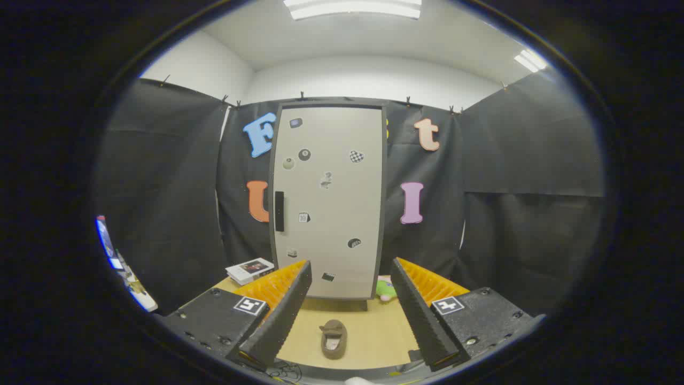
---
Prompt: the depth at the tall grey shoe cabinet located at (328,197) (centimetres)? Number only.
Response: 58.5

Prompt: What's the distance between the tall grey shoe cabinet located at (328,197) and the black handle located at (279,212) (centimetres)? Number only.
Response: 18.4

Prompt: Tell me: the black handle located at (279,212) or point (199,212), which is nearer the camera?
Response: black handle located at (279,212)

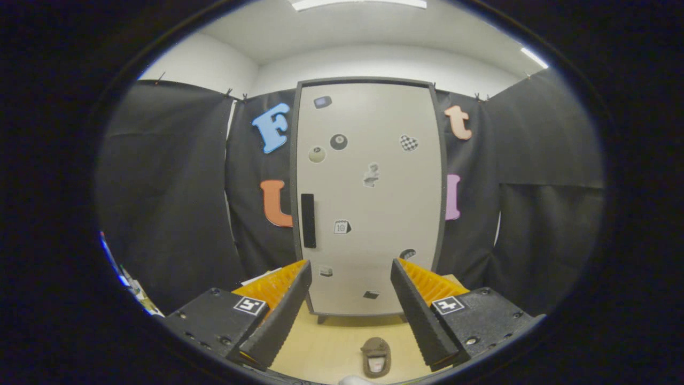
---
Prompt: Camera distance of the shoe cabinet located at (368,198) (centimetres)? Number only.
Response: 42.6

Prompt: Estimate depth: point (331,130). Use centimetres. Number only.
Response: 41.6

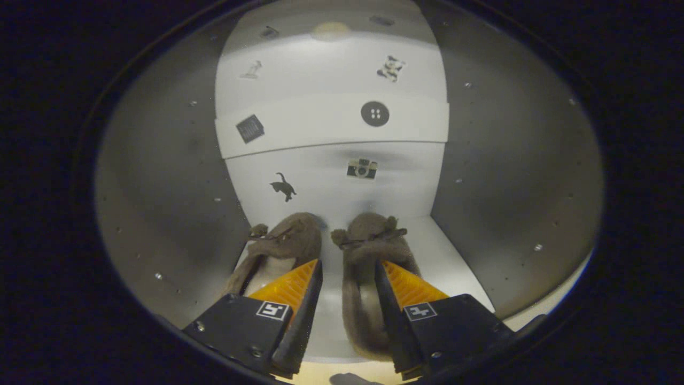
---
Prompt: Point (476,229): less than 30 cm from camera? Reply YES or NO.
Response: YES

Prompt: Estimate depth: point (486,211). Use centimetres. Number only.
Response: 16.8

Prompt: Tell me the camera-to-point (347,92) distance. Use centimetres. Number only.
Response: 18.1

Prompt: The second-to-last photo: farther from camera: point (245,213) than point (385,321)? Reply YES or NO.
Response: YES

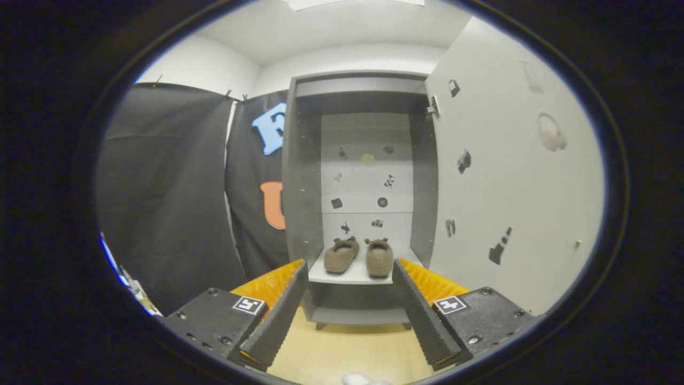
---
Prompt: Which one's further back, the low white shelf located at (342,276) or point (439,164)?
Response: low white shelf located at (342,276)

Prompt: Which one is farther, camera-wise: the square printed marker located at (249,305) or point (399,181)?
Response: point (399,181)

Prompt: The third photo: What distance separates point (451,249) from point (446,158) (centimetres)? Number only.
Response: 16.5

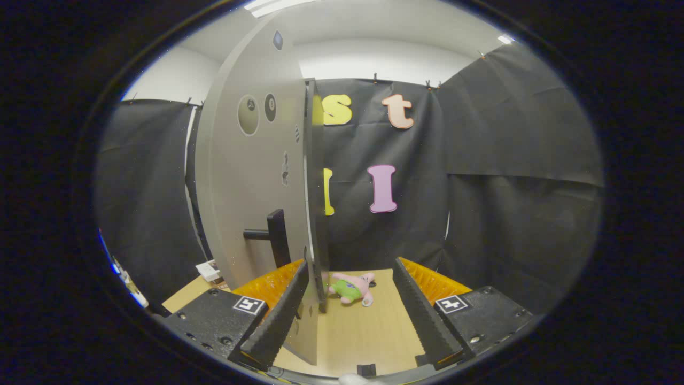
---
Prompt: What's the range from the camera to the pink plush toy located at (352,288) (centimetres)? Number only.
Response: 69.1

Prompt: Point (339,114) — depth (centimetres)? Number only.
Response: 101.2

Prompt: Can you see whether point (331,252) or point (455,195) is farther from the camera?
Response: point (331,252)

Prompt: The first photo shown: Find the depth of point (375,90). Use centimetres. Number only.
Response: 119.4

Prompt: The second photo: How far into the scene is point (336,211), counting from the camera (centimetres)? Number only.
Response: 43.4

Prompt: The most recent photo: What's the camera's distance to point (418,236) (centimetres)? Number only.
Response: 113.2

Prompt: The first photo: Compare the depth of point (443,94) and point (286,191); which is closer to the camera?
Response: point (286,191)

